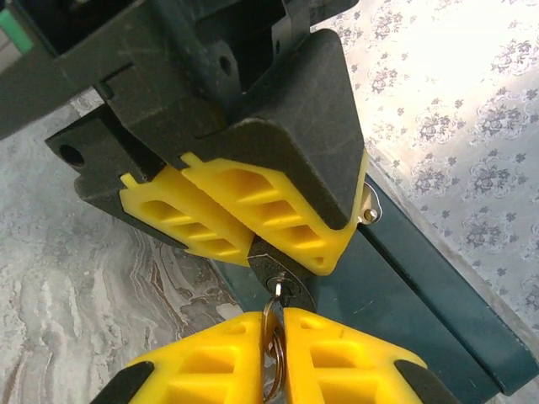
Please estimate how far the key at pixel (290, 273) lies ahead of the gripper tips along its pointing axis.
0.9 centimetres
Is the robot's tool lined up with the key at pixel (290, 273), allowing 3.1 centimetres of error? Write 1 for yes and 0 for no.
1
